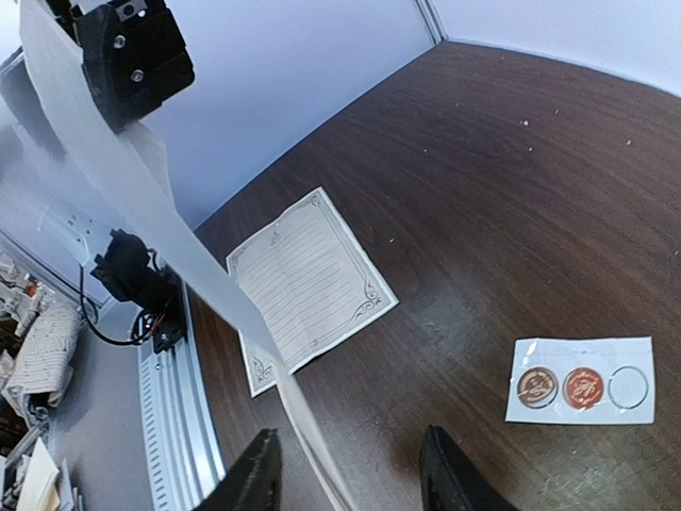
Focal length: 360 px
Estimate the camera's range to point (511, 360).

258 mm

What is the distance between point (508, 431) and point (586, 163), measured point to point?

288 mm

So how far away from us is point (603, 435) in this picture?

186 mm

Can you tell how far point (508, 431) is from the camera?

226 mm

